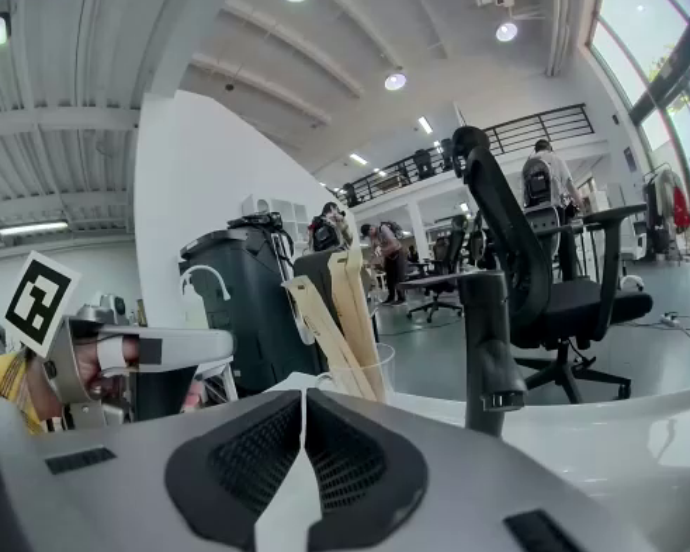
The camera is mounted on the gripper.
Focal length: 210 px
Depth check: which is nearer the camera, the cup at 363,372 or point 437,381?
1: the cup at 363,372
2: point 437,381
1
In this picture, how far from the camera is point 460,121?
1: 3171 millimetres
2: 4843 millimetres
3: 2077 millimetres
2
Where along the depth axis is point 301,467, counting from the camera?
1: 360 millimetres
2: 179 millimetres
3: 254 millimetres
2
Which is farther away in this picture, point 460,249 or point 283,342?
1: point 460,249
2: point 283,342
1
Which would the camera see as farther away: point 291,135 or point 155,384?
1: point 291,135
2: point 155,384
1
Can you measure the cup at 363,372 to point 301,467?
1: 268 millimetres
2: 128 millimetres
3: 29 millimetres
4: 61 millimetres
2
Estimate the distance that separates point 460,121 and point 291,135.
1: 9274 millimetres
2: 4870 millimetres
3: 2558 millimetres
2
